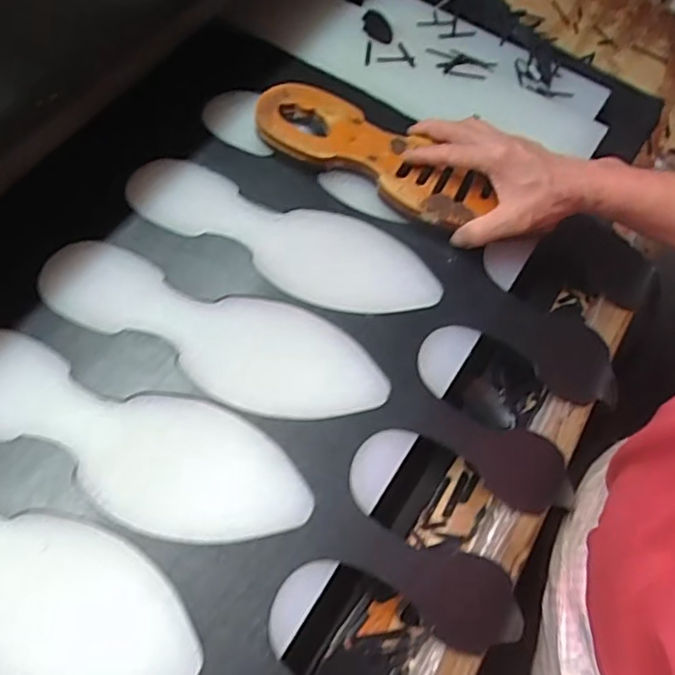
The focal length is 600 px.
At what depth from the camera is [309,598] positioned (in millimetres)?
395

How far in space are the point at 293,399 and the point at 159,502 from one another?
119 millimetres

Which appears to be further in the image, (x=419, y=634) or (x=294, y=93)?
(x=294, y=93)

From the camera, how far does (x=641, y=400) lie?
649mm

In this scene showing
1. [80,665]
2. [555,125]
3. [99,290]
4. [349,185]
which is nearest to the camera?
[80,665]

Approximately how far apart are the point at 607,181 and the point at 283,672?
44.5 cm

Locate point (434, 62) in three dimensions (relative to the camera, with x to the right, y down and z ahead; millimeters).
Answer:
(108, -307, 670)

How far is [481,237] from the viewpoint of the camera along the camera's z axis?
51.8 centimetres

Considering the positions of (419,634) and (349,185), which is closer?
(419,634)

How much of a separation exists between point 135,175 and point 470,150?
29.6 centimetres

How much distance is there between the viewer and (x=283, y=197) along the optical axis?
0.54 metres

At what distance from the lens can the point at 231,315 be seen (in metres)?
0.48

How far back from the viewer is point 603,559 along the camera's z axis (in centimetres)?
38.3

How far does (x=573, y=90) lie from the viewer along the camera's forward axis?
0.68 m

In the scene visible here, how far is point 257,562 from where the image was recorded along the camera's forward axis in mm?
399

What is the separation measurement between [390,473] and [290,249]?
21.1 centimetres

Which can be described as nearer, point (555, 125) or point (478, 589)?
point (478, 589)

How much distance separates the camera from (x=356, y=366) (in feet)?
1.56

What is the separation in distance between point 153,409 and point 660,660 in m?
0.34

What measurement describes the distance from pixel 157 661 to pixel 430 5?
0.74 m

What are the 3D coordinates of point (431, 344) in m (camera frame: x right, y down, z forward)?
(0.077, 0.006, 0.492)

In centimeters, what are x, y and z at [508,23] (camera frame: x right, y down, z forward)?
(21.1, -38.6, 73.9)

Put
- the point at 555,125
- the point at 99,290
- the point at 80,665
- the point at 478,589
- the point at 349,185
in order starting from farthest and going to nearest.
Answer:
1. the point at 555,125
2. the point at 349,185
3. the point at 99,290
4. the point at 478,589
5. the point at 80,665
